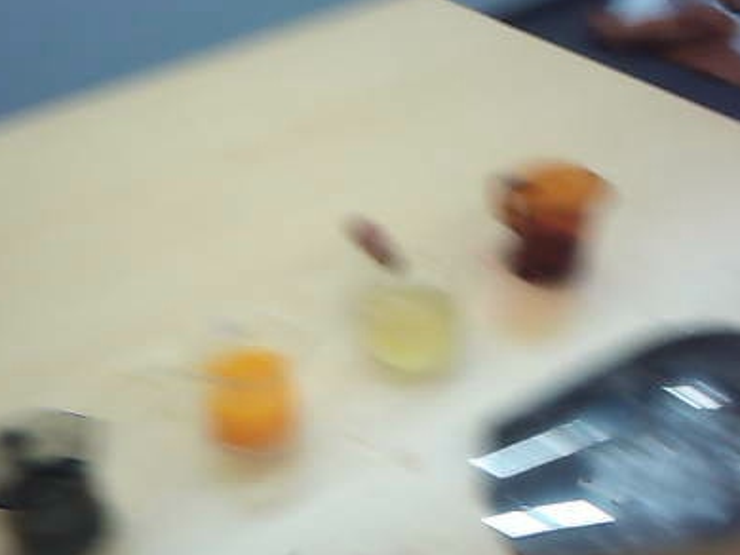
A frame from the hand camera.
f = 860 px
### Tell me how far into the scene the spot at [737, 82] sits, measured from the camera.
227.7 cm.

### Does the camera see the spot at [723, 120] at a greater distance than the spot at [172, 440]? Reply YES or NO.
YES.

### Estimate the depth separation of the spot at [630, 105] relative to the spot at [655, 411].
31.5 cm.

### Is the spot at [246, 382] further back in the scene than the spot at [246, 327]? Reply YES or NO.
NO.

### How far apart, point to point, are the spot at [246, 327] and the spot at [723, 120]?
43.7 cm.

